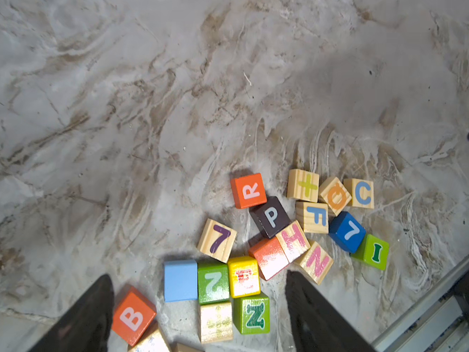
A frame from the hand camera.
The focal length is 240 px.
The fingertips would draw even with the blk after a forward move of 10cm.
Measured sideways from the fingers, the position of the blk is 7cm right.
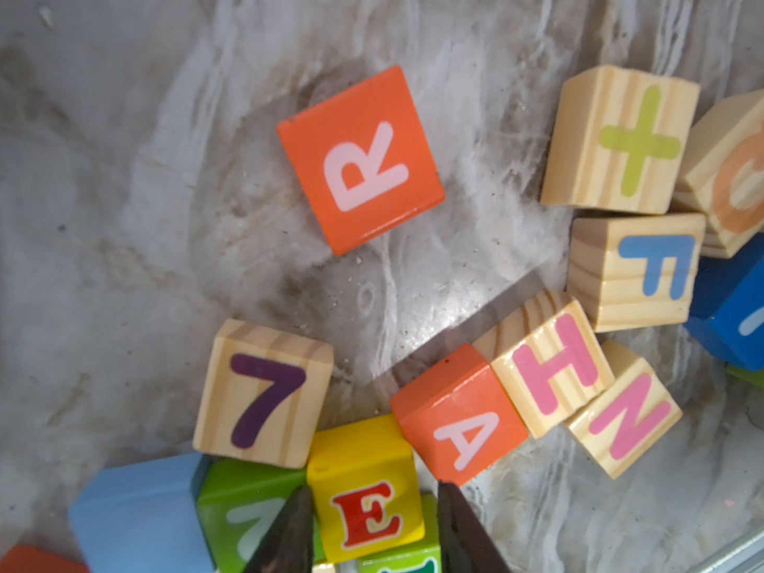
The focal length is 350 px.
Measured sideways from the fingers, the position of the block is 2cm right.
